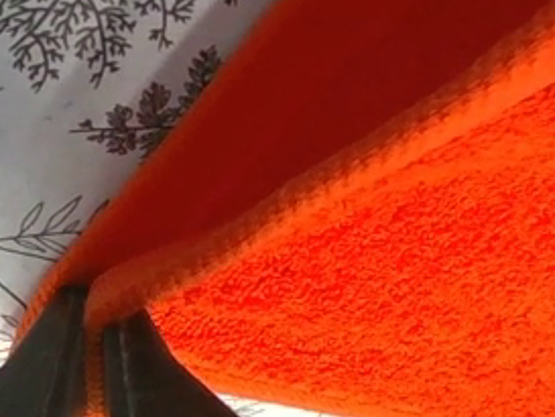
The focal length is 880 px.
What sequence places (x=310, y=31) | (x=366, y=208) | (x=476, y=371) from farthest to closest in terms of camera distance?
(x=476, y=371) > (x=366, y=208) > (x=310, y=31)

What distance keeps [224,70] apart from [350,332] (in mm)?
73

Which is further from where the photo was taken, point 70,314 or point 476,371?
point 476,371

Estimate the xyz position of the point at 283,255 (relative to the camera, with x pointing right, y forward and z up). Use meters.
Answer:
(0.000, 0.150, -0.008)

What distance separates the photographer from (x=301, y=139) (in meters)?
0.125

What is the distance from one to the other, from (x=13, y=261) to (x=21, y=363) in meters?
0.037

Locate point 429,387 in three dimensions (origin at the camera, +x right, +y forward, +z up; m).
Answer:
(0.032, 0.203, -0.039)

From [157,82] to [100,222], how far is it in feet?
0.085

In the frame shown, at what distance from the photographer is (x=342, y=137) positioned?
12.3 cm

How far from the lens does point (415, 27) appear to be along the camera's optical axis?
0.117m

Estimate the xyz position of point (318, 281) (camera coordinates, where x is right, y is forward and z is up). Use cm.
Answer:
(0.6, 15.9, -1.3)

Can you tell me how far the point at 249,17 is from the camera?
11.6 cm

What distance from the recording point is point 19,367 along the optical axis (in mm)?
100

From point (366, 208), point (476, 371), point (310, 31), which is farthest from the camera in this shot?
point (476, 371)

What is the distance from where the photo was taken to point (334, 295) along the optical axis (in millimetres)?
164

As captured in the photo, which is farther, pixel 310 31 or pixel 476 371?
pixel 476 371

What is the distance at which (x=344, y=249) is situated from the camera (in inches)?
6.09

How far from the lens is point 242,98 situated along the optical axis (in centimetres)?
12.2

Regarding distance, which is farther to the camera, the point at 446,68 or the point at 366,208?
the point at 366,208

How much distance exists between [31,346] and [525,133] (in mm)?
83

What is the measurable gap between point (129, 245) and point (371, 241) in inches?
1.75

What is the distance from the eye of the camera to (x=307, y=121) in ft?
0.408

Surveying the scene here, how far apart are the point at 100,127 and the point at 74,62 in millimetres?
13
